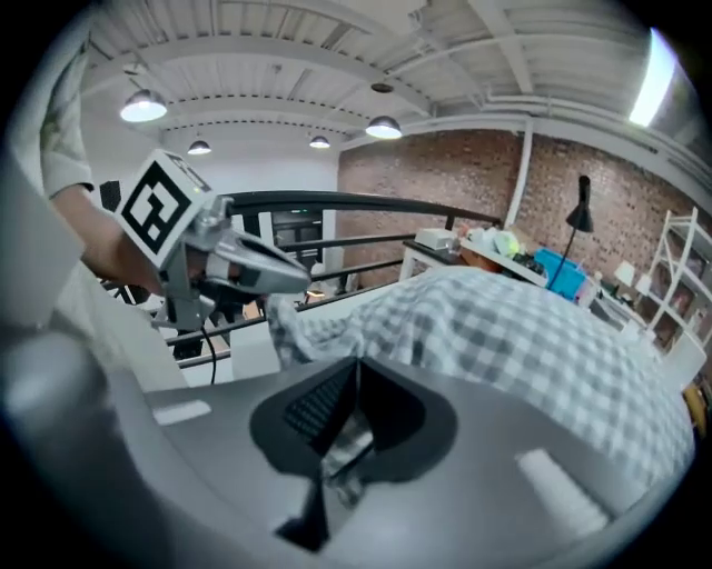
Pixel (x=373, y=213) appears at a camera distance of 4.64 m.
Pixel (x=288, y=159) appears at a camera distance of 4.60 m.
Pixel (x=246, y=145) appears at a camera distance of 3.65 m.
